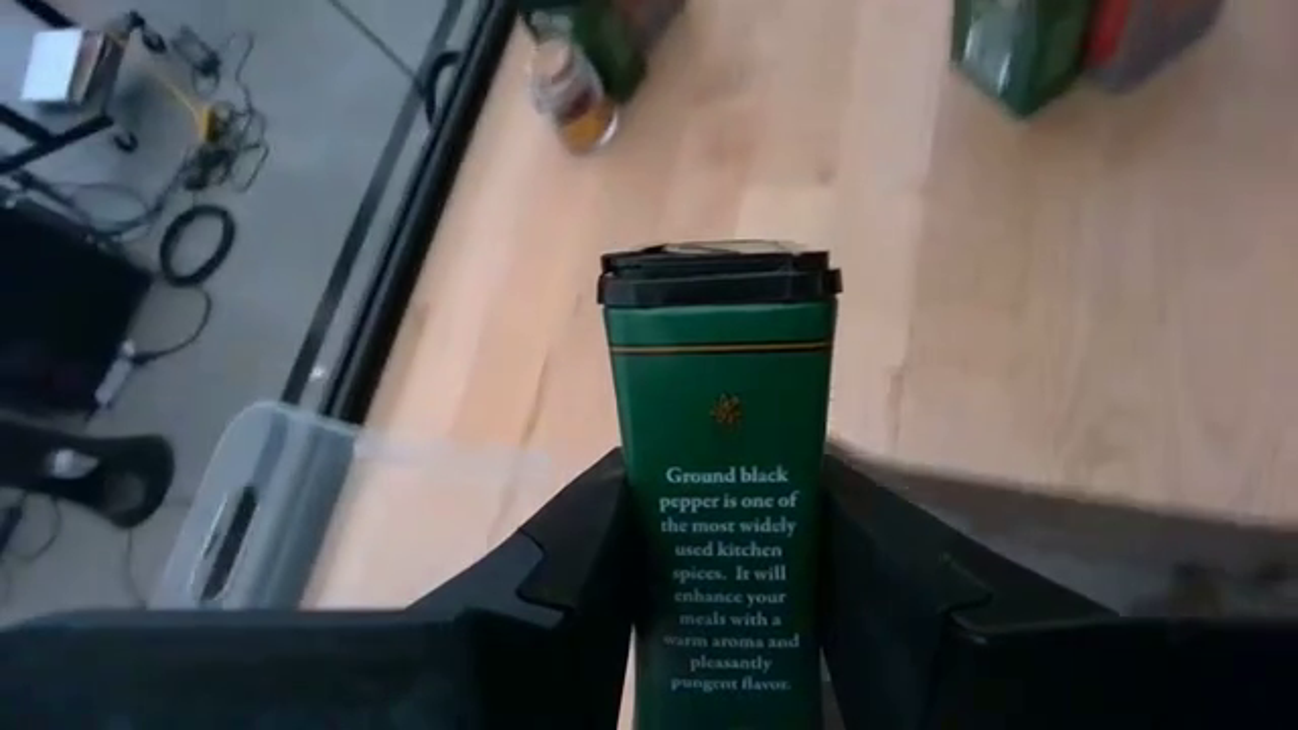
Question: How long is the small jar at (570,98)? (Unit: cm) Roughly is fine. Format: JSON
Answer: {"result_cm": 6}

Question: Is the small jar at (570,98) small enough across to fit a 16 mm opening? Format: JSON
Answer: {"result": false}

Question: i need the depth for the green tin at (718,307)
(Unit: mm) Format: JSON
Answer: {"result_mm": 80}

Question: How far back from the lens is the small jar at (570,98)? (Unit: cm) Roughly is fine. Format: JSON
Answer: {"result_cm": 38}

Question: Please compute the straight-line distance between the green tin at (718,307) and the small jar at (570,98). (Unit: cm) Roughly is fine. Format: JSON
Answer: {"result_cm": 34}

